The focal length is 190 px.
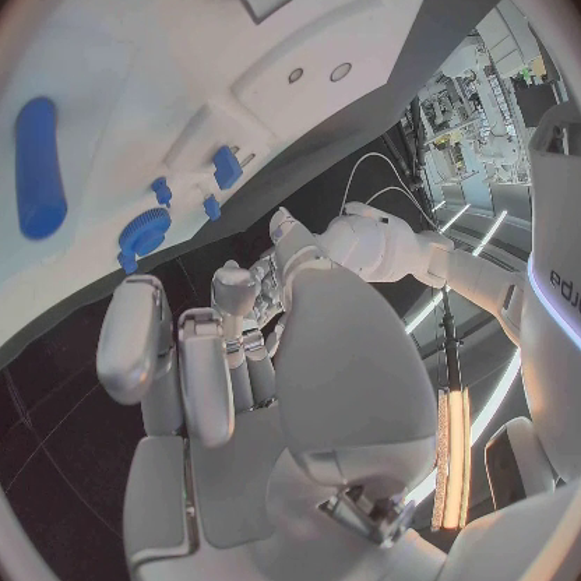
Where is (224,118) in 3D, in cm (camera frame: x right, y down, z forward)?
(-4.9, -10.3, 11.3)

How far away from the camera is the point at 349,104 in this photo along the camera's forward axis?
0.652ft

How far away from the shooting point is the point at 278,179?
1.257 ft

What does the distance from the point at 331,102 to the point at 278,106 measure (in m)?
0.082

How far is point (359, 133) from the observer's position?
1.215ft

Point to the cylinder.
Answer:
[37,165]

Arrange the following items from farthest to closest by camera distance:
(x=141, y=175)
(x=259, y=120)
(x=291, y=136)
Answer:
1. (x=291, y=136)
2. (x=259, y=120)
3. (x=141, y=175)

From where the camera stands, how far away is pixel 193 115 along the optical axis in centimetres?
9.4

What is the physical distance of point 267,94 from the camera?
0.110m

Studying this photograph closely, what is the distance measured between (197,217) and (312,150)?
228 mm

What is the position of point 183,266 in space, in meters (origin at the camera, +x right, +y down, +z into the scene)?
(-0.555, -0.104, 0.882)

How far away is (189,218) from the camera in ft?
0.825

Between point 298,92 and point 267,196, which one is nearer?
point 298,92

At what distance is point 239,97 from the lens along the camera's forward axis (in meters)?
0.100

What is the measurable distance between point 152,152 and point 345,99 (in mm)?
214

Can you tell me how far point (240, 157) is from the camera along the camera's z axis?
6.96 inches

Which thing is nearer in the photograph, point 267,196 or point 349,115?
point 349,115

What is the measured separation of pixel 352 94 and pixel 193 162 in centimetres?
19.1
